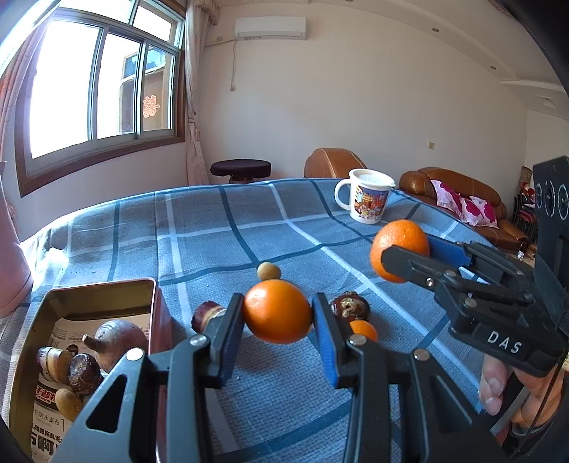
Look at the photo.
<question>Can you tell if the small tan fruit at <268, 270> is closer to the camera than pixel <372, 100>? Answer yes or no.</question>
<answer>Yes</answer>
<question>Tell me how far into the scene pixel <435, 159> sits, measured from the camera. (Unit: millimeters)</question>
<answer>About 2155 mm from the camera.</answer>
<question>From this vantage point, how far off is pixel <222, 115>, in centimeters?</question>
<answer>Roughly 213.6 cm.</answer>
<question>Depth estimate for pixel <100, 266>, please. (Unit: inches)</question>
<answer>I'd estimate 9.7 in.</answer>
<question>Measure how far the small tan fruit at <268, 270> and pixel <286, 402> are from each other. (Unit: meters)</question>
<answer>0.147 m or so.</answer>
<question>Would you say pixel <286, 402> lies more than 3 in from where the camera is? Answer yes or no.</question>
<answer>Yes</answer>
